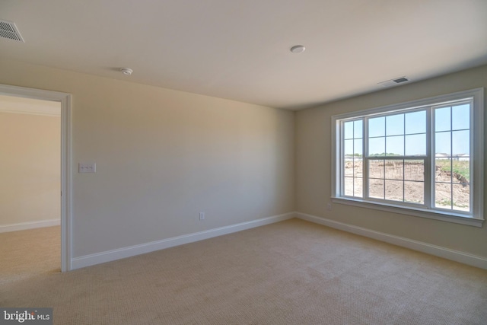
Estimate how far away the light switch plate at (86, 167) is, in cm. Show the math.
Endpoints: (78, 168), (96, 168)
True size: about 23.6 cm
Apparent size = 96 - 78 = 18 px
Focal length: about 220 px
Depth = focal length * true size / apparent size = 220 * 23.6 / 18 = 288.4 cm
